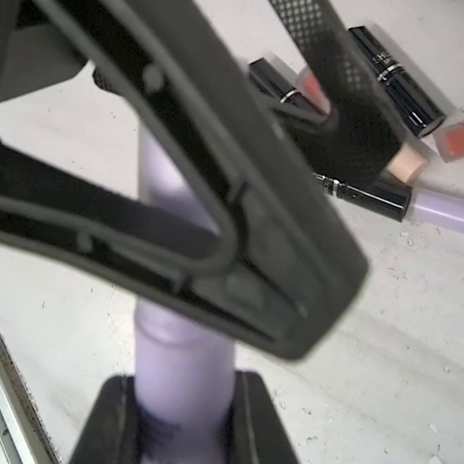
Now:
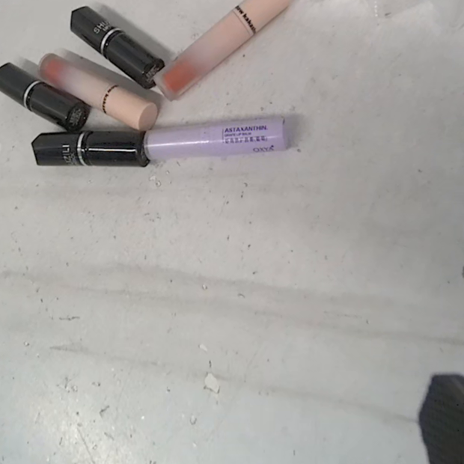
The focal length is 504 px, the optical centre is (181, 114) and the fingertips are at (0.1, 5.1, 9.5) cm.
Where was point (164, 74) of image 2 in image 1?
[447, 132]
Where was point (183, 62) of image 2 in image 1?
out of view
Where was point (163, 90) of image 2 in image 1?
[440, 148]
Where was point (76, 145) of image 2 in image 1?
[335, 179]
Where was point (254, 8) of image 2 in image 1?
out of view
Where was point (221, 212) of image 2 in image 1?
out of view
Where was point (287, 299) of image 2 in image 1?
out of view
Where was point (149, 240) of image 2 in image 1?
[389, 297]
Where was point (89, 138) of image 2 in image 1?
[348, 173]
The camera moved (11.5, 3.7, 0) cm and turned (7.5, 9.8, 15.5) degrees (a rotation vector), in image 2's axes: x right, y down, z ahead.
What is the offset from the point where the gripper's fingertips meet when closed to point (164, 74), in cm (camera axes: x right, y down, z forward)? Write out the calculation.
Match in image 1: (447, 132)
Lens distortion: small
Corrected for the turn = (447, 132) rotated by (-7.5, -9.8, -15.5) degrees = (351, 138)
Parallax in x = 351 - 164 = 187 px
Pixels from centre = 351 - 181 = 170 px
Depth = (focal length * move right - pixels from centre * move ahead) / parallax = (504 * 11.5 - 170 * 0) / 187 = (5796 - 0) / 187 = 5796 / 187 = 31.0 cm
Right of the camera: about -1.1 cm
Down from the camera: about -2.3 cm
From the fingertips = (right, down, depth) - fingertips = (-1.1, -2.3, 31.0) - (0.1, 5.1, 9.5) = (-1.2, -7.4, 21.5) cm
Between the fingers? no
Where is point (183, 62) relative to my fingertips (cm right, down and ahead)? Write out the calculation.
Match in image 1: out of view, so can't triangulate
Depth: about 30.3 cm
Right of the camera: about 0.1 cm
Down from the camera: about -2.9 cm
From the fingertips = (right, down, depth) - fingertips = (0.1, -2.9, 30.3) - (0.1, 5.1, 9.5) = (0.0, -8.0, 20.8) cm
Between the fingers? no
